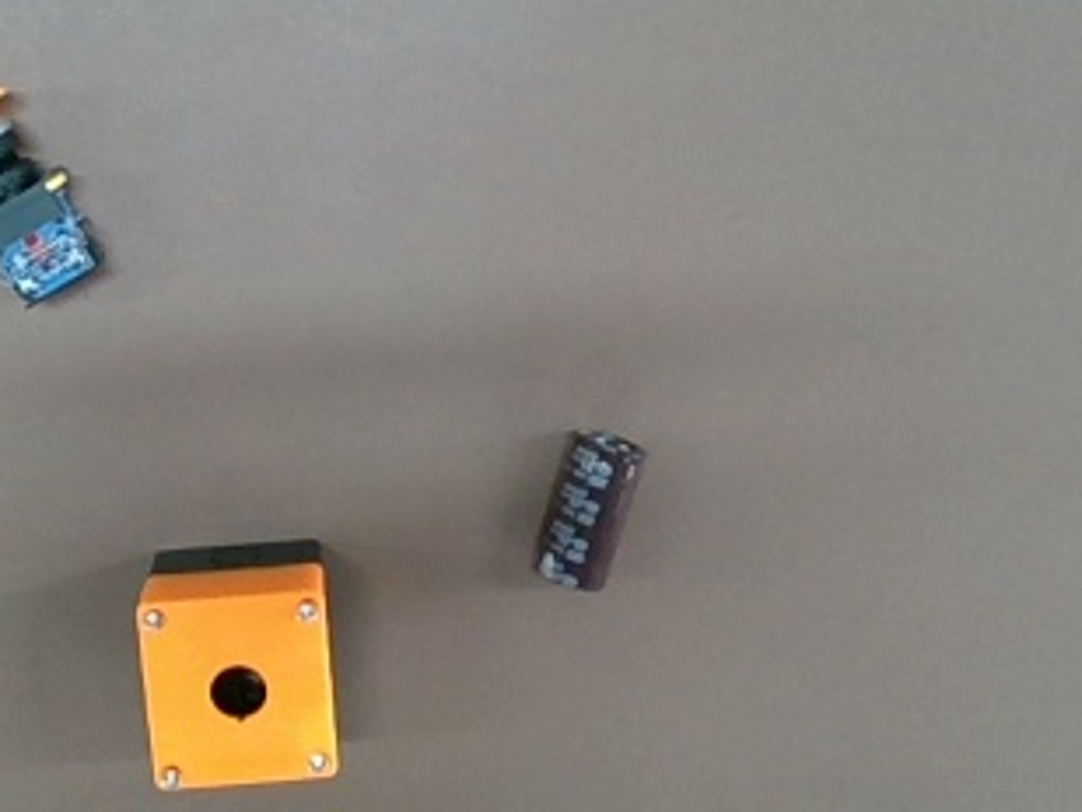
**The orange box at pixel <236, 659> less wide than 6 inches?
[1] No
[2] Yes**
[2]

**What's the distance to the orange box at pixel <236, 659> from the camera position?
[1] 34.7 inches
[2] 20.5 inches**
[2]

